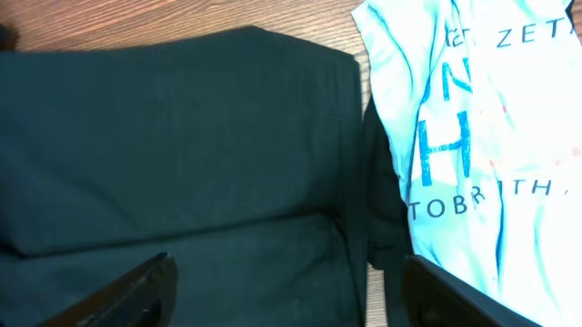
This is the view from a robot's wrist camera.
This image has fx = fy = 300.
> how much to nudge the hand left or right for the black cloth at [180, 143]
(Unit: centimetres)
left by 11.8 centimetres
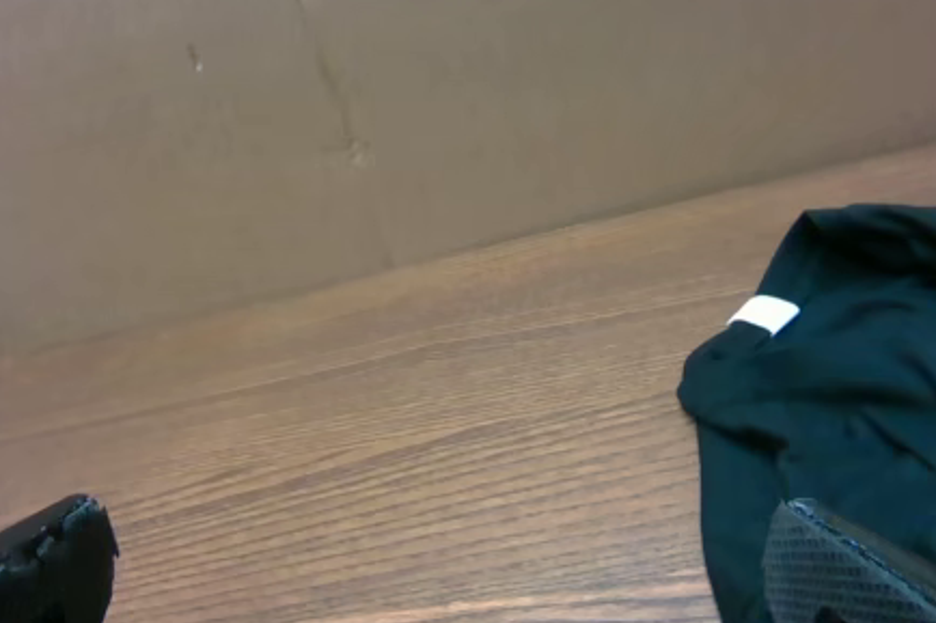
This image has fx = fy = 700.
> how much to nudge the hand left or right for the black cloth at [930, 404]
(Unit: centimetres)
right by 20.4 centimetres
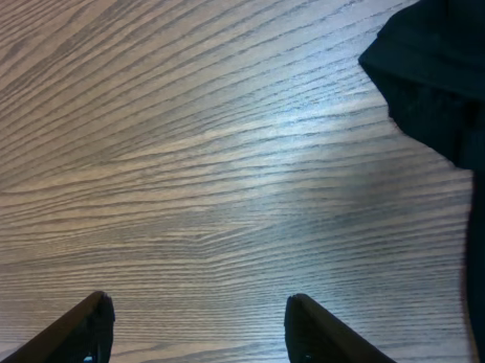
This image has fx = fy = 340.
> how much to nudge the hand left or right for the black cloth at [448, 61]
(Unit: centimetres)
right by 12.3 centimetres
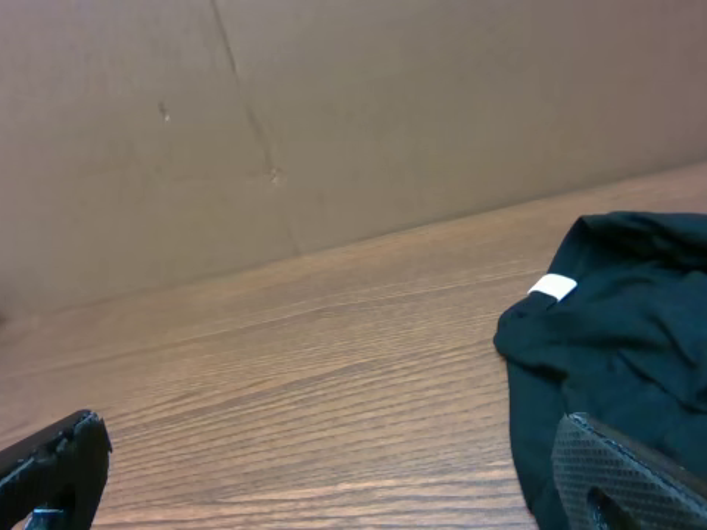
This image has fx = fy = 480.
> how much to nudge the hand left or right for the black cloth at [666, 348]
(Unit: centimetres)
right by 20.4 centimetres
